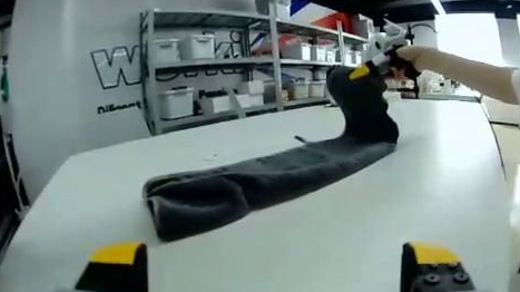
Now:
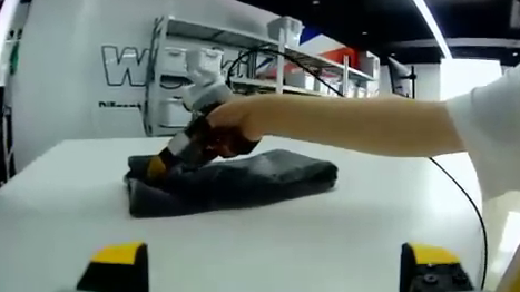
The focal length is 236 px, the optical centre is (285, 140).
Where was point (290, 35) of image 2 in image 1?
[279, 8]
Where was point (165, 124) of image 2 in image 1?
[167, 117]
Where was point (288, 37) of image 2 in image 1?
[278, 10]
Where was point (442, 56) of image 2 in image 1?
[436, 12]
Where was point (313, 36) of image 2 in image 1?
[302, 5]
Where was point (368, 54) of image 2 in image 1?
[360, 17]
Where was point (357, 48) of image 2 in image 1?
[349, 12]
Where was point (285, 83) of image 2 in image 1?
[282, 56]
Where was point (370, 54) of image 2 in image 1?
[362, 16]
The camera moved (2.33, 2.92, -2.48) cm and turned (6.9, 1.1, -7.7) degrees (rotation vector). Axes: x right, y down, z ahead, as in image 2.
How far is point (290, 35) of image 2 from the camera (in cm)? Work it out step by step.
Match in image 1: (279, 8)
Lens distortion: too large to triangulate
Depth ≈ 319.6 cm
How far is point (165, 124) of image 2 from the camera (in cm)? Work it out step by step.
Match in image 1: (167, 117)
Lens distortion: too large to triangulate
Depth ≈ 226.7 cm
